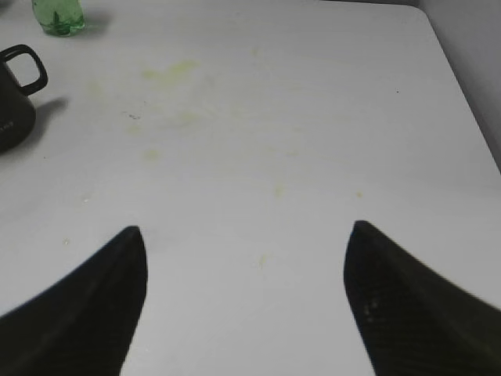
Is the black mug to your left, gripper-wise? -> Yes.
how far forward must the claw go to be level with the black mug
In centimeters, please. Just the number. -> 29.3
